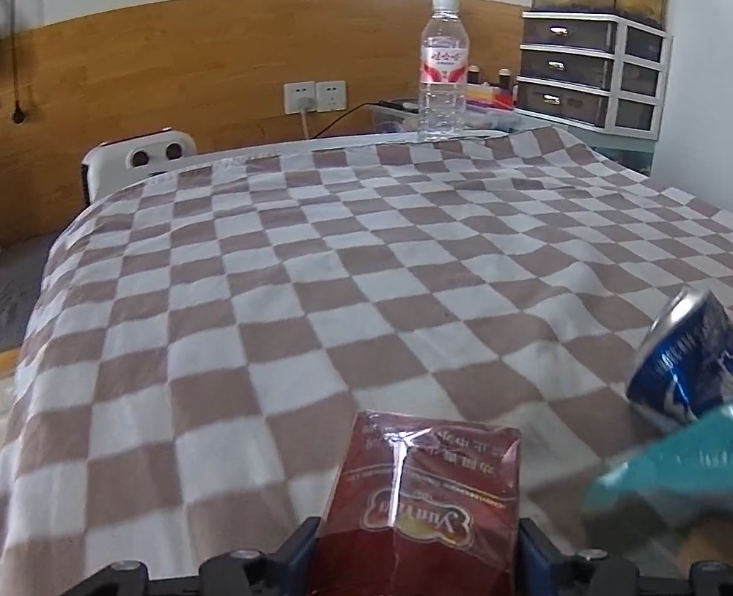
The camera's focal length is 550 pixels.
Please tell me the depth of pixel [699, 51] as seen from the camera.
A. 60 in B. 19 in C. 28 in D. 41 in
Answer:
D
Answer this for the image: pixel [510, 187] closer to the camera than pixel [325, 97]?
A. Yes B. No
Answer:
A
Depth-wise, how much farther is pixel [204, 31] than pixel [351, 547]?
A. 71 in B. 44 in C. 115 in
Answer:
B
Distance from camera to pixel [600, 27] minus distance to pixel [154, 517]: what is it?
A. 35 in B. 53 in C. 24 in
Answer:
A
How far is pixel [204, 31] from pixel [510, 187]?
A. 20 in B. 14 in C. 29 in D. 42 in
Answer:
D
